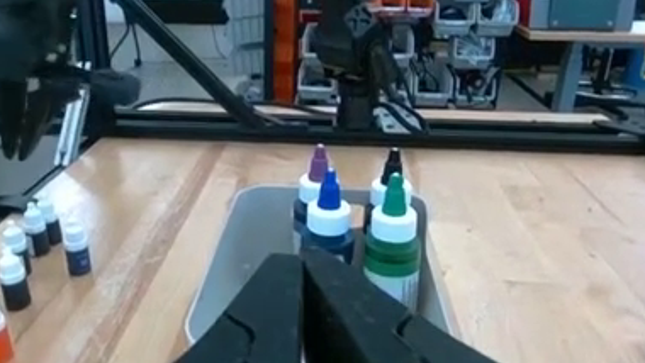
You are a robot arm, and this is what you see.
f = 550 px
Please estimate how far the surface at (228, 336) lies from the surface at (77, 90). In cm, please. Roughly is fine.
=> 43 centimetres
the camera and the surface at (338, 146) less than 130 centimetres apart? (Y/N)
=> Y
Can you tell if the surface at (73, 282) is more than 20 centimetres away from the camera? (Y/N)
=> Y
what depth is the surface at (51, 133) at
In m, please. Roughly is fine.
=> 0.74 metres
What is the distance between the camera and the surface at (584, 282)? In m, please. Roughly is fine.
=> 0.47 metres
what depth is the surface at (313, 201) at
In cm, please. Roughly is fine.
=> 36 centimetres
